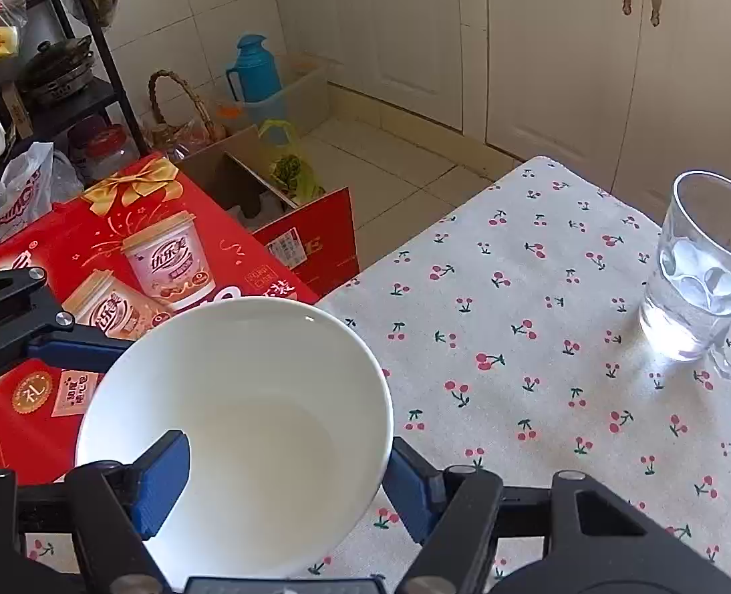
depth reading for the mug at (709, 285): 0.232 m
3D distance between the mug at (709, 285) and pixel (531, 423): 0.132 m
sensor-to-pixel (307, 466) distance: 0.156 m
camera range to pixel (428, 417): 0.269 m
